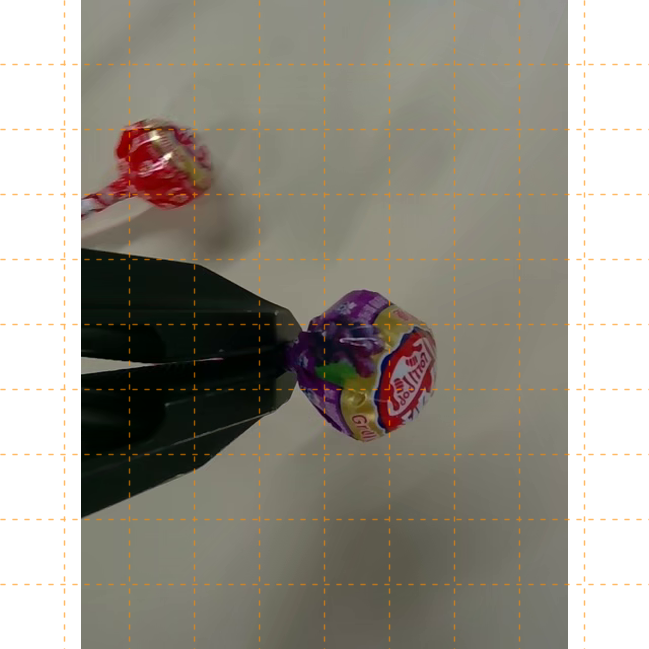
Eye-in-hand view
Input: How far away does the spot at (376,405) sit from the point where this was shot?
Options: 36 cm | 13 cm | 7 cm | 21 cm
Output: 7 cm
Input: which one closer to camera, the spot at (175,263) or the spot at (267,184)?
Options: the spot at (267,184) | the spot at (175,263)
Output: the spot at (175,263)
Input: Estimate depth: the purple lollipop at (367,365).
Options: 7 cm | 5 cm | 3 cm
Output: 7 cm
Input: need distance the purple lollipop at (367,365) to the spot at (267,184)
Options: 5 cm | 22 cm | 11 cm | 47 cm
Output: 11 cm
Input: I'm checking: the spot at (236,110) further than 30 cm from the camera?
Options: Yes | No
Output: No
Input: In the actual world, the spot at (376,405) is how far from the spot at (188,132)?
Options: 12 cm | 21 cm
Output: 12 cm
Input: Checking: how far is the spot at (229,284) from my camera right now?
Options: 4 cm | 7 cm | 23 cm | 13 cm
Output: 7 cm
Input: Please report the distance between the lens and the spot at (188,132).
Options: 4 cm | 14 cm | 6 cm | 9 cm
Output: 14 cm
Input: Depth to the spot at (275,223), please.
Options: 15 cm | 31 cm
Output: 15 cm
